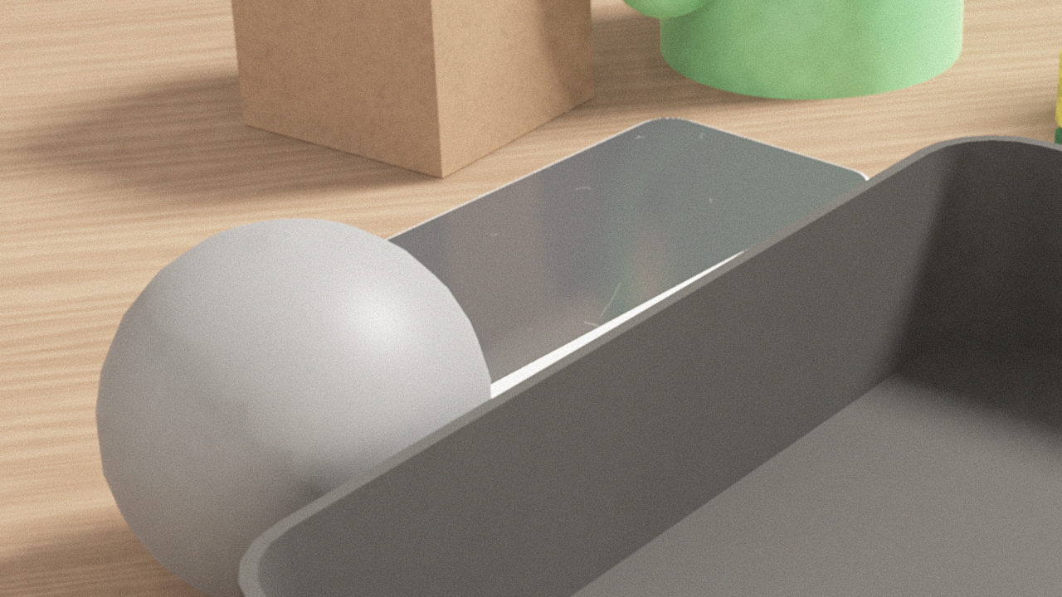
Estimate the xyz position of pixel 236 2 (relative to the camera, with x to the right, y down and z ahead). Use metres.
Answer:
(-0.074, -0.074, 0.591)

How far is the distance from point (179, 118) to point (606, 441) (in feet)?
0.822

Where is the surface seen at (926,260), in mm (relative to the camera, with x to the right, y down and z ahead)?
(78, -7, 465)

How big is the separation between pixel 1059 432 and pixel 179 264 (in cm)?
17.0

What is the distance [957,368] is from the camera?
1.538 ft

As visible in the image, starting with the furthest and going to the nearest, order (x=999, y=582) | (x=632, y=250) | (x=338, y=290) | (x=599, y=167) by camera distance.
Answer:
(x=599, y=167)
(x=632, y=250)
(x=999, y=582)
(x=338, y=290)

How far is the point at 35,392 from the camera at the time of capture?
0.482m

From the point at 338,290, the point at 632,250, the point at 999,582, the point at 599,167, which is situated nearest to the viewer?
the point at 338,290

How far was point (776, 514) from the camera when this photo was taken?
42.3 centimetres

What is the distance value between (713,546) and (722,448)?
2.0 cm

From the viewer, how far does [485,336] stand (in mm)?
478

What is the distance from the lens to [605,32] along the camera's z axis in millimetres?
659

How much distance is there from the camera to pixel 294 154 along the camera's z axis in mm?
590

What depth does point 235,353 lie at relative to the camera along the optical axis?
36.9cm

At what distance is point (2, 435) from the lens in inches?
18.37

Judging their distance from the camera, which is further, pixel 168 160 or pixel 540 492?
pixel 168 160

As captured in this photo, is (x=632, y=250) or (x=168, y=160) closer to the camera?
(x=632, y=250)

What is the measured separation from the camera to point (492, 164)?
579 millimetres

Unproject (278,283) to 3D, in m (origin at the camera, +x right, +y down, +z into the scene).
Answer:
(-0.040, -0.002, 0.375)

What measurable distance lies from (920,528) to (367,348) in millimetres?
109

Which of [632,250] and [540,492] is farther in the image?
[632,250]

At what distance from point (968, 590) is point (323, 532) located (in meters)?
0.117

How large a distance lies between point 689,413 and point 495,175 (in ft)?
0.556
